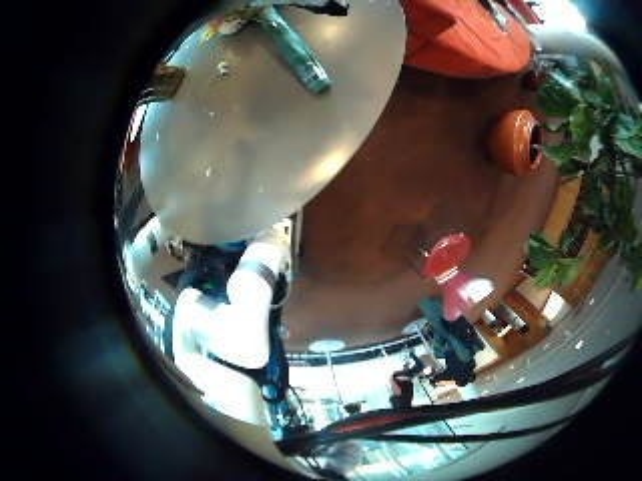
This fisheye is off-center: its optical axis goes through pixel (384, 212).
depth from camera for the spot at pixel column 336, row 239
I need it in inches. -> 47.1
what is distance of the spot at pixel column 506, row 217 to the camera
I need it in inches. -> 80.4
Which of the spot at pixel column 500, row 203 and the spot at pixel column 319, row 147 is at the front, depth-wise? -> spot at pixel column 319, row 147
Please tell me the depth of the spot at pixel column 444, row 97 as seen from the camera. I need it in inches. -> 39.8
